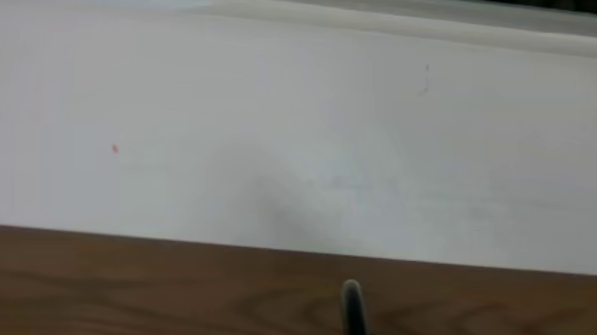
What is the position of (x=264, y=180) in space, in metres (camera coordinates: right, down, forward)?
(-0.043, 0.017, 0.611)

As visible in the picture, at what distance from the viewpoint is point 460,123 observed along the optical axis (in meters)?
0.521

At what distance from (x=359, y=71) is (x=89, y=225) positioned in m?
0.461

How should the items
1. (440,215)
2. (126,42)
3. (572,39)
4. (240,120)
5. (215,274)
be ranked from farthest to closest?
1. (215,274)
2. (440,215)
3. (240,120)
4. (126,42)
5. (572,39)

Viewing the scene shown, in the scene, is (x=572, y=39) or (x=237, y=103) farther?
(x=237, y=103)

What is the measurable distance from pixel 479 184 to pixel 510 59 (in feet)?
0.570

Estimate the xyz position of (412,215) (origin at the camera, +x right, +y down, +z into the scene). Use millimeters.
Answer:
(157, 67, 623)

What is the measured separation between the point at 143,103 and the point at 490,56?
386mm

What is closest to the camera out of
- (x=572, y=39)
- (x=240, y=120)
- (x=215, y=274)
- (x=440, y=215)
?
(x=572, y=39)

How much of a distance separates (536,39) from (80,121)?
51.8 cm

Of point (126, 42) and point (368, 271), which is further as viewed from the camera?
point (368, 271)

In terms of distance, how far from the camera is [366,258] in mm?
689

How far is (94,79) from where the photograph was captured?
543mm

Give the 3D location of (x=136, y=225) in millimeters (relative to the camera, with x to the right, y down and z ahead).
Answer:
(-232, 85, 692)

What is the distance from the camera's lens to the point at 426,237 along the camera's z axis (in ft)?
2.126

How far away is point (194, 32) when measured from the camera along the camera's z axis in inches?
19.35

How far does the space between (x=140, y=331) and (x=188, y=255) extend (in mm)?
127

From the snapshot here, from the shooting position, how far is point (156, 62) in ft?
1.705

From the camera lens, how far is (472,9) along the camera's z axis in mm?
468

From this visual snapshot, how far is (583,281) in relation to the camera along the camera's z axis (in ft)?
2.176

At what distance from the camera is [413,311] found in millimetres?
620

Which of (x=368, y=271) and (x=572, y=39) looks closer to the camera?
(x=572, y=39)

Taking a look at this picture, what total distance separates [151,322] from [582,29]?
60.8 centimetres
